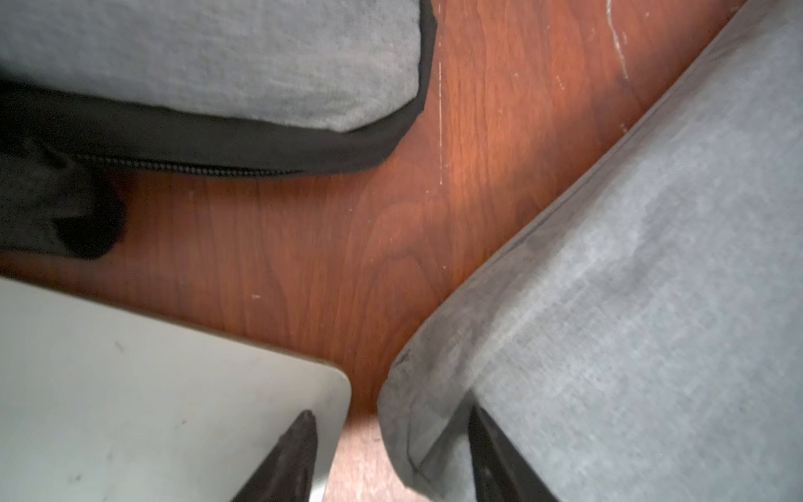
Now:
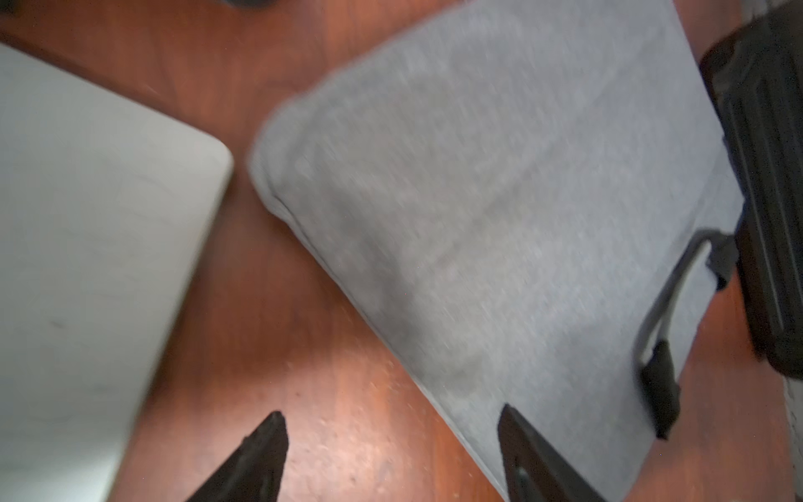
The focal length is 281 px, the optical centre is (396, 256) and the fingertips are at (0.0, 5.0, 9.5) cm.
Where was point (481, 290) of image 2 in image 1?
out of view
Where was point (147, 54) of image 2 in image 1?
[252, 253]
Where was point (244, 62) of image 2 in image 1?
[357, 236]
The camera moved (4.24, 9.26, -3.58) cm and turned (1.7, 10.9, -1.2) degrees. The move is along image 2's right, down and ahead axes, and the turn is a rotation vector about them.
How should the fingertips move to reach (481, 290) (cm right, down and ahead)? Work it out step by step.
Same point in image 1: out of view, so can't triangulate
Depth by eye ≈ 15.8 cm
Right of the camera = (x - centre x) × depth / focal length = (481 - 396) × 15.8 / 281 = 4.8 cm
Down from the camera = (y - centre y) × depth / focal length = (290 - 256) × 15.8 / 281 = 1.9 cm
From the fingertips = (right, down, depth) - fingertips = (4.8, 1.9, 15.8) - (0.0, 5.0, 9.5) = (4.8, -3.1, 6.3) cm
Between the fingers? no
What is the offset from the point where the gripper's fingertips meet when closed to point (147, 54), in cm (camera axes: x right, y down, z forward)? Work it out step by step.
Same point in image 1: (252, 253)
Lens distortion: small
With the camera's turn undone = (252, 253) rotated by (-1.7, -10.9, 1.2) degrees = (176, 257)
Disparity in y = 257 - 54 = 203 px
Pixels from centre = 257 - 256 = 1 px
Depth = (focal length × move down - pixels from centre × move ahead) / disparity = (281 × 9.26 - 1 × (-3.58)) / 203 = (2602.06 - (-3.58)) / 203 = 2605.64 / 203 = 12.8 cm
Right of the camera ≈ -11.4 cm
Down from the camera ≈ -8.7 cm
From the fingertips = (right, down, depth) - fingertips = (-11.4, -8.7, 12.8) - (0.0, 5.0, 9.5) = (-11.4, -13.7, 3.3) cm
Between the fingers? no
